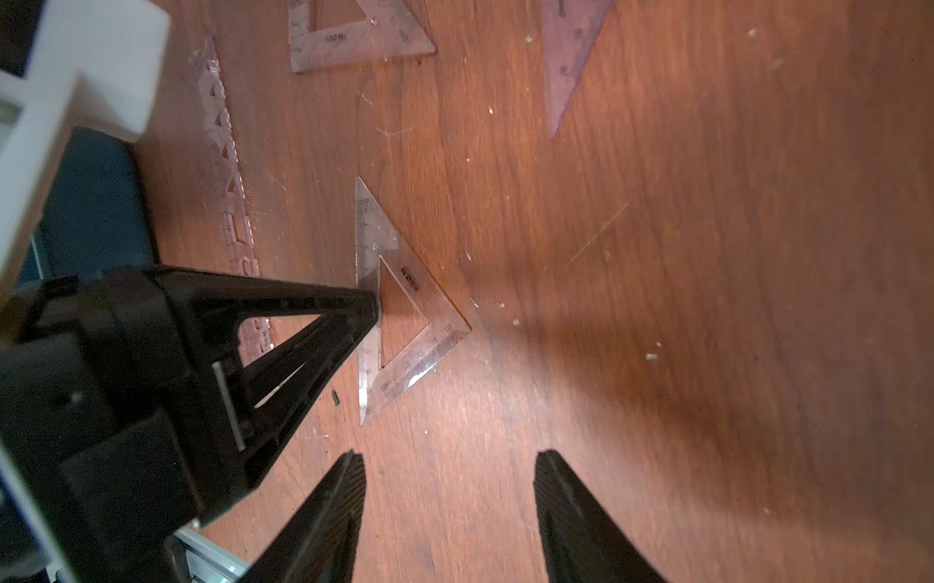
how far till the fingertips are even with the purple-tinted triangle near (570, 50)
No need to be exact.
around 0.06 m
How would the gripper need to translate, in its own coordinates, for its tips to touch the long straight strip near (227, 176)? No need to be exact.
0.14 m left / 0.06 m up / 0.14 m forward
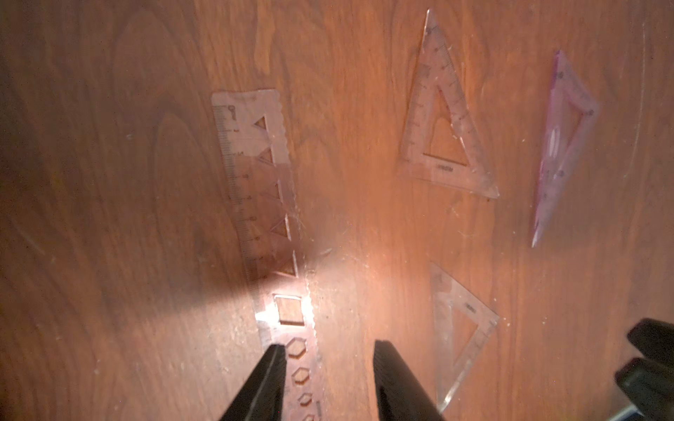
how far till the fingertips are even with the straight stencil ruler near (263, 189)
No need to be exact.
around 0.05 m
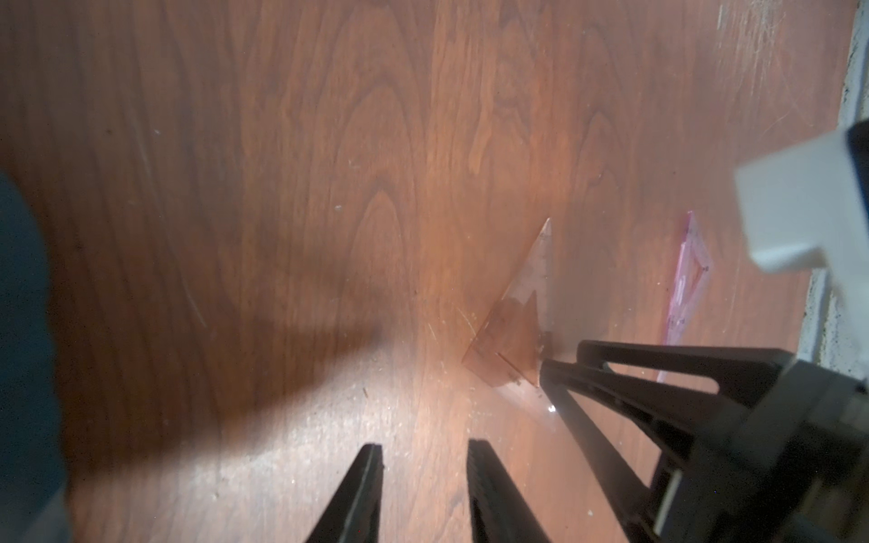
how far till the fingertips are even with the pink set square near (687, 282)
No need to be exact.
around 0.15 m
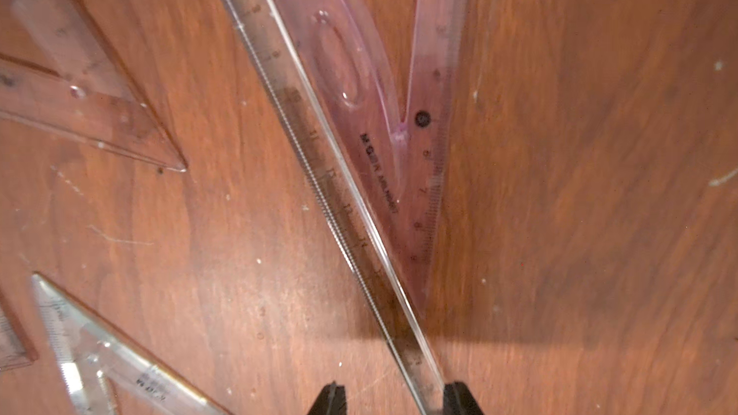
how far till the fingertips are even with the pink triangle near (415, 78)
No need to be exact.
around 0.03 m
